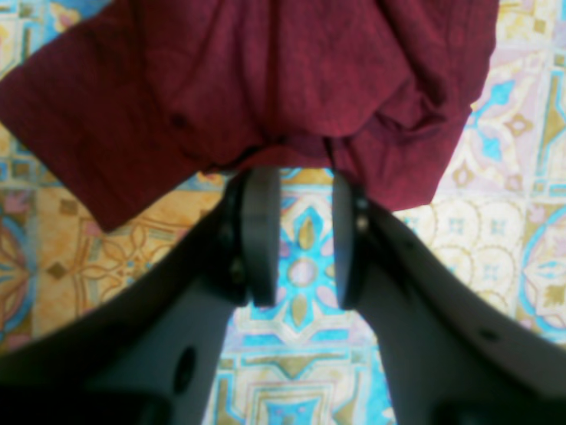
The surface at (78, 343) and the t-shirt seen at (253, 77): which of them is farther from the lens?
t-shirt seen at (253, 77)
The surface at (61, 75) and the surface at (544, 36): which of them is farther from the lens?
surface at (544, 36)
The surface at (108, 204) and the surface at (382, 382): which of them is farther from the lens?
surface at (382, 382)
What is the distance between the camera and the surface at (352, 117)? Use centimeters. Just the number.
15.8
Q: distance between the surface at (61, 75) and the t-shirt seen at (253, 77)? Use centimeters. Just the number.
8.9
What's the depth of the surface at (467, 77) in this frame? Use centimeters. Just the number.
17.0
